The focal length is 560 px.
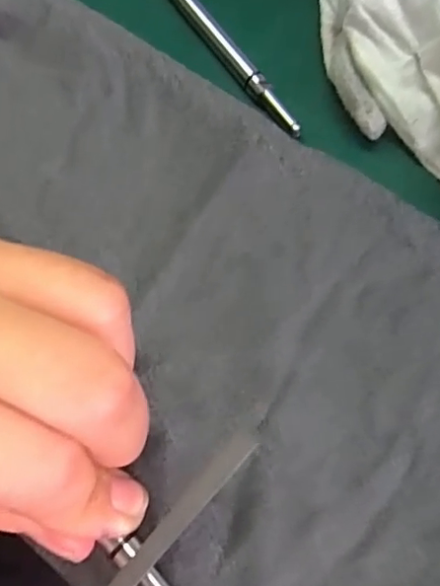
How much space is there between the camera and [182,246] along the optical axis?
171 mm

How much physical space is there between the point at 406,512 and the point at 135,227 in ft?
0.36

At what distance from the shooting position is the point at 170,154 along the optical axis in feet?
0.60

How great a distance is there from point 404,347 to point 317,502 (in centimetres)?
4.8

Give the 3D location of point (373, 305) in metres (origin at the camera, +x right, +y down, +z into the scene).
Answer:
(0.045, 0.003, 0.163)

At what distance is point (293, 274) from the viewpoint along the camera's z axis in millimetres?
166

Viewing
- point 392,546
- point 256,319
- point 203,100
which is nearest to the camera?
point 392,546

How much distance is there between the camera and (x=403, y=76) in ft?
0.59

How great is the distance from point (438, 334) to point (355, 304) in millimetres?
24

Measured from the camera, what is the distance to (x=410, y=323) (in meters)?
0.16

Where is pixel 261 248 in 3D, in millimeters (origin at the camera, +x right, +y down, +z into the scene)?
(13, -14, 168)

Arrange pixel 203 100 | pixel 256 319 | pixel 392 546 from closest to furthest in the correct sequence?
pixel 392 546 < pixel 256 319 < pixel 203 100

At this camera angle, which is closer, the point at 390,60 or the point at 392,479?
the point at 392,479

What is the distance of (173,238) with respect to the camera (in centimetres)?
17.3

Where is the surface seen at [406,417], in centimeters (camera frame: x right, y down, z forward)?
(4.9, 3.3, 15.1)

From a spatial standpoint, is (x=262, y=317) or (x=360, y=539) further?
(x=262, y=317)

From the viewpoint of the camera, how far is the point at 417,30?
17.3 centimetres

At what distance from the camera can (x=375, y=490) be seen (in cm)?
14.5

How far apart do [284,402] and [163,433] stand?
1.29 inches

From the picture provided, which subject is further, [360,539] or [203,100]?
[203,100]

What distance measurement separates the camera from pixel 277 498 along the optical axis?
143 mm

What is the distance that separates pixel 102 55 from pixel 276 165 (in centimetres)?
7.7
